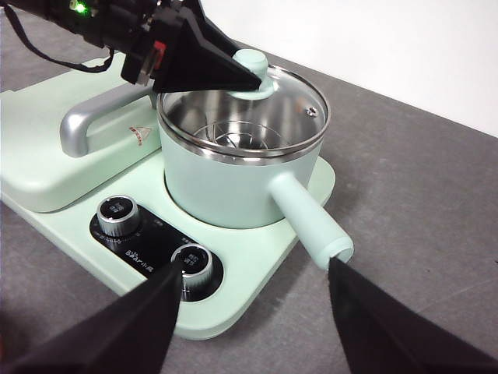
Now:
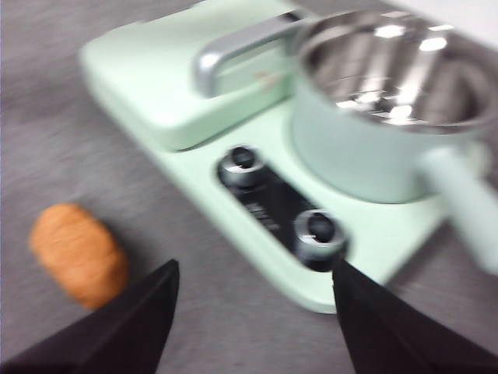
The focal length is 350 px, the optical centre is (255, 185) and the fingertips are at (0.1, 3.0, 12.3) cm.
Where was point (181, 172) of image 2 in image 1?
[57, 231]
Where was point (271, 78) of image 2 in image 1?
[143, 130]
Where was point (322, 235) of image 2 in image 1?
[195, 267]
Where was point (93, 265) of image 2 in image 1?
out of view
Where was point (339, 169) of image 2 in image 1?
[206, 204]
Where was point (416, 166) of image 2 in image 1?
[265, 190]
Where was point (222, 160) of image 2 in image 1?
[97, 214]
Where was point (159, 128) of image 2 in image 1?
[21, 193]
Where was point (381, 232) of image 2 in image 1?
[248, 254]
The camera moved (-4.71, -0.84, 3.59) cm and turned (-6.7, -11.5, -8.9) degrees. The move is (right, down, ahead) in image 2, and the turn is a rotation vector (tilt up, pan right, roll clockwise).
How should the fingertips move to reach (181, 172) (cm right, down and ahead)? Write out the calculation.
Match in image 1: (57, 231)
Lens distortion: small
Without the rotation = (57, 231) rotated by (6.7, 11.5, 8.9) degrees = (140, 164)
Shift in x = 140 − 181 = -41 px
Pixels from centre = 140 − 255 = -115 px
Depth = (focal length × move right − pixels from centre × move ahead) / shift = (350 × (-4.71) − (-115) × 3.59) / (-41) = (-1648.5 − (-412.85)) / (-41) = -1235.65 / (-41) = 30.1 cm
Right of the camera = (x − centre x) × depth / focal length = (181 − 255) × 30.1 / 350 = -6.4 cm
Down from the camera = (y − centre y) × depth / focal length = (172 − 185) × 30.1 / 350 = -1.1 cm
From the fingertips = (right, down, depth) − fingertips = (-6.4, -1.1, 30.1) − (0.1, 3.0, 12.3) = (-6.5, -4.1, 17.8) cm
Would the fingertips close on that exact spot? no
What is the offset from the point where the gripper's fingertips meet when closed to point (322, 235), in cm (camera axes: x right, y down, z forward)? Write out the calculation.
Match in image 1: (195, 267)
Lens distortion: small
Without the rotation = (195, 267) rotated by (6.7, 11.5, 8.9) degrees = (258, 219)
Shift in x = 258 − 322 = -64 px
Pixels from centre = 258 − 255 = 3 px
Depth = (focal length × move right − pixels from centre × move ahead) / shift = (350 × (-4.71) − 3 × 3.59) / (-64) = (-1648.5 − 10.77) / (-64) = -1659.27 / (-64) = 25.9 cm
Right of the camera = (x − centre x) × depth / focal length = (322 − 255) × 25.9 / 350 = 5.0 cm
Down from the camera = (y − centre y) × depth / focal length = (235 − 185) × 25.9 / 350 = 3.7 cm
From the fingertips = (right, down, depth) − fingertips = (5.0, 3.7, 25.9) − (0.1, 3.0, 12.3) = (4.9, 0.7, 13.6) cm
Would the fingertips close on that exact spot? no
